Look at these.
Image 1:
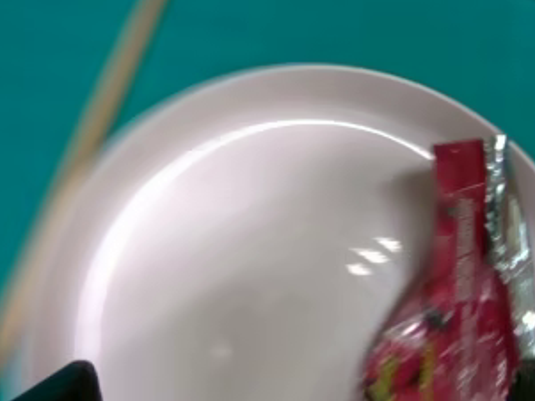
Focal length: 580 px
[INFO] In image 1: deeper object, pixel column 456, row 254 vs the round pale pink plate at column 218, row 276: The round pale pink plate at column 218, row 276.
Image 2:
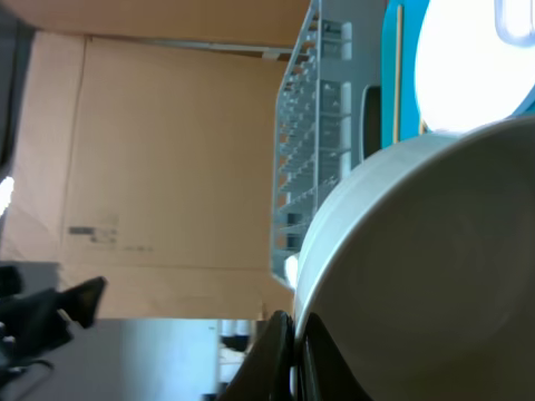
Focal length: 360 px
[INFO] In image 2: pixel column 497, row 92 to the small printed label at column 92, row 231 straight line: 107 cm.
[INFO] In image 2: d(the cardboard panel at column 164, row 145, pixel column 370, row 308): 103 cm.
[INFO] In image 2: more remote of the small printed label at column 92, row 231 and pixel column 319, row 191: The small printed label at column 92, row 231.
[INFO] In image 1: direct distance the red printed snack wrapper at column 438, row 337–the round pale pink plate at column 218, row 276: 8 cm.
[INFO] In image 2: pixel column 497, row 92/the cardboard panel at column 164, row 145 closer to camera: Pixel column 497, row 92.
